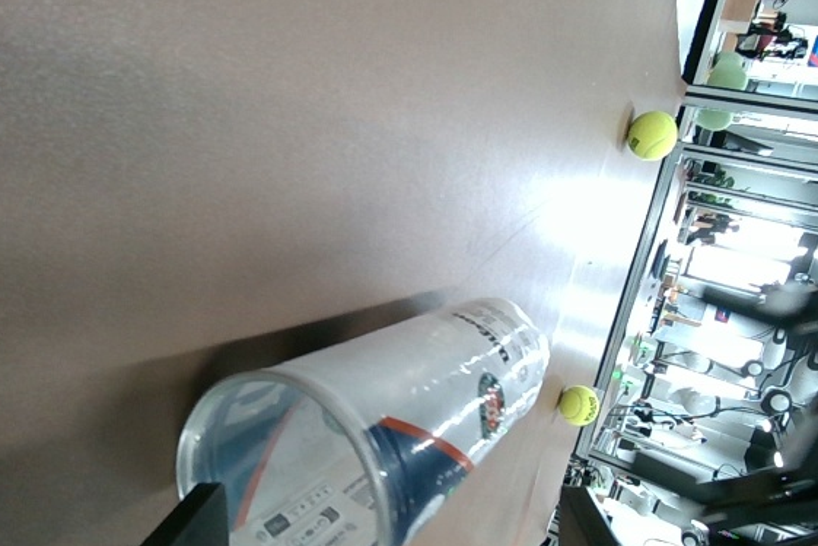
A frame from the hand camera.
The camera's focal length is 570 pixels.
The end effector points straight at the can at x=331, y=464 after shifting 1.0 inches to the left and 0.0 inches up.
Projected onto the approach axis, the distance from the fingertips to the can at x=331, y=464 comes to 1.5 inches.
